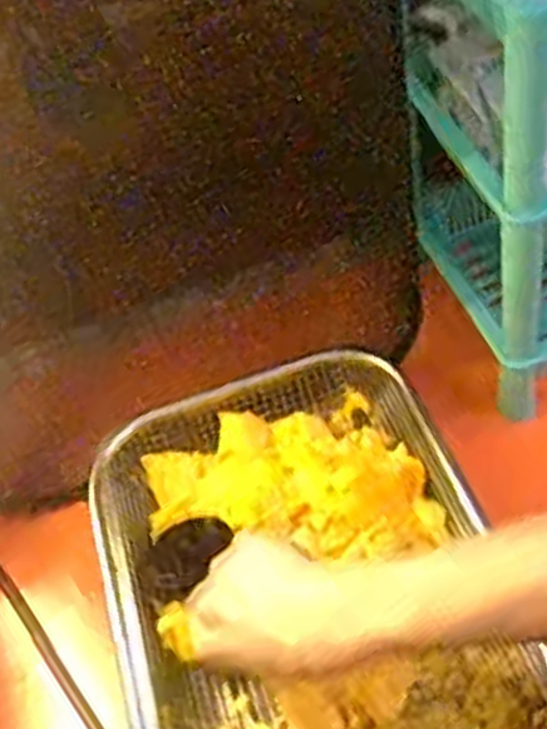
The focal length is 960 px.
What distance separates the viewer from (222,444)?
665mm

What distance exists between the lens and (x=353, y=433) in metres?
0.658

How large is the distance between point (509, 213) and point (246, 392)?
8.85 inches

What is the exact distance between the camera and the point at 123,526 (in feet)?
2.052

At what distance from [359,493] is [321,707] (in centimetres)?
11.9

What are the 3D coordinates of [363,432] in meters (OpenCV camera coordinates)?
(0.061, 0.044, 0.655)

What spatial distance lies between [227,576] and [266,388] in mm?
170

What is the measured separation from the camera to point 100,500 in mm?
630

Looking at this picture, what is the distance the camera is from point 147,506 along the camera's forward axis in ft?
2.122

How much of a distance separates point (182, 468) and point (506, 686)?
0.246 meters

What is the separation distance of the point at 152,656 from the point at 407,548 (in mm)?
159

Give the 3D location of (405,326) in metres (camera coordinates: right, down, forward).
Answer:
(0.093, -0.027, 0.670)

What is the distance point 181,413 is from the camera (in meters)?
0.659

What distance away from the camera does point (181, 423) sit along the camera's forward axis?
660 mm

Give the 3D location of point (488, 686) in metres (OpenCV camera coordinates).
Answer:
(0.122, 0.179, 0.558)

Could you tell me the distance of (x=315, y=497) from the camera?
607mm

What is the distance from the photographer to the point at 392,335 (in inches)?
26.61
